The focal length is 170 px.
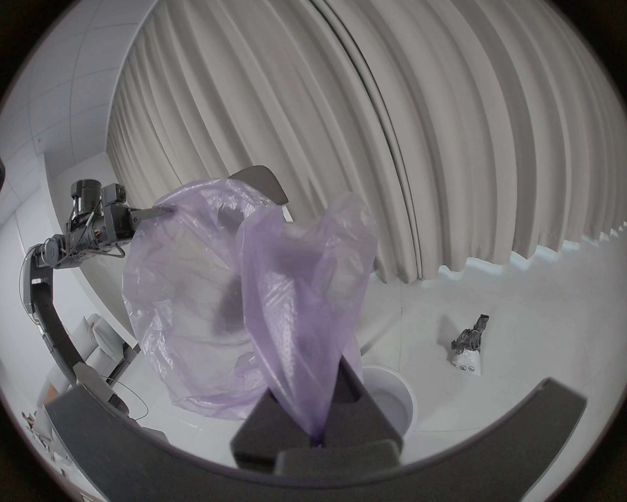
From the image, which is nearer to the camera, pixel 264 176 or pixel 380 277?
pixel 264 176

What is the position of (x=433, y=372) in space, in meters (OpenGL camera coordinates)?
(0.418, -0.416, -0.426)

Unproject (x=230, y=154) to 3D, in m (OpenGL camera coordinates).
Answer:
(-0.455, 0.536, -0.803)

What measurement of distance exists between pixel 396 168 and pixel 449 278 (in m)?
0.605

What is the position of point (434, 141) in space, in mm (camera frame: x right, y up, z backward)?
(461, 413, -483)

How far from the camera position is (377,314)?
75.3 centimetres

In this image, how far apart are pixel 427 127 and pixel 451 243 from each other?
1.654ft

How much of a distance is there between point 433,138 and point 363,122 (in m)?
0.274

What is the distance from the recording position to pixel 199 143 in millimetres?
837

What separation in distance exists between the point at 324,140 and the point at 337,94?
0.203 m

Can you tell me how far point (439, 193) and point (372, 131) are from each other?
1.239 ft

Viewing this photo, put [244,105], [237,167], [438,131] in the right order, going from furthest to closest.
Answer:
1. [237,167]
2. [244,105]
3. [438,131]

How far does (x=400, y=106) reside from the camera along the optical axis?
42.7 centimetres

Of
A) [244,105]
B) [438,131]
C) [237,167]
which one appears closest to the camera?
[438,131]

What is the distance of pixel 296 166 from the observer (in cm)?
80.5

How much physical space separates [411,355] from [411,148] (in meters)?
0.758

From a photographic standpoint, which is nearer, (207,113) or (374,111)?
(374,111)

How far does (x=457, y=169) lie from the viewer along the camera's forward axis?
47.2 centimetres

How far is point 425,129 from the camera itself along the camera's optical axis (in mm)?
485

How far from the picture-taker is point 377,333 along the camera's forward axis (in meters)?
0.668

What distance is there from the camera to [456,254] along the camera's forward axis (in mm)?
645

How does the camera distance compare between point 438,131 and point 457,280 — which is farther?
point 457,280

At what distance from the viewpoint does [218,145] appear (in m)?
0.779
